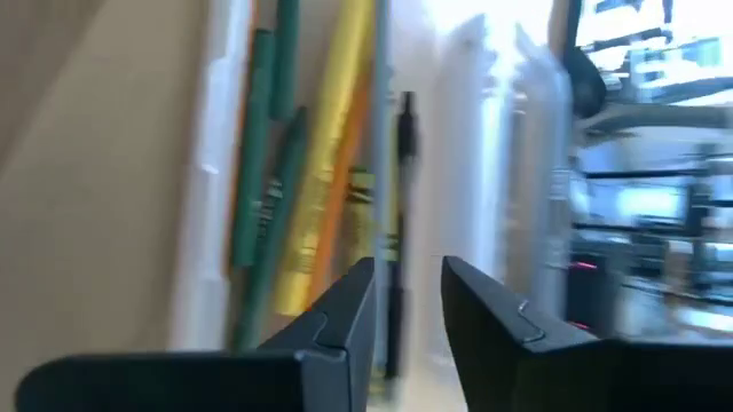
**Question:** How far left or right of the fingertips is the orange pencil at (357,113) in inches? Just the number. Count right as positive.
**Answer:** -0.6

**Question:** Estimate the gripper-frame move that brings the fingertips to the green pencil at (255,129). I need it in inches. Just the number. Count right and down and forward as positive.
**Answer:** (-1.8, -1.5, +0.8)

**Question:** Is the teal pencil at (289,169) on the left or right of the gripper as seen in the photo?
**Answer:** left

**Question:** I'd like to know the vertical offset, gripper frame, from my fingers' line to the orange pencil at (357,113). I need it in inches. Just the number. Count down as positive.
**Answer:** -1.5

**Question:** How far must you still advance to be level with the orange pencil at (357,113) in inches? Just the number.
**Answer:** 2.1

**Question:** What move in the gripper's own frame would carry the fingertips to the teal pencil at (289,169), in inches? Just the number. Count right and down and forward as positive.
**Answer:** (-1.5, -0.9, +1.0)

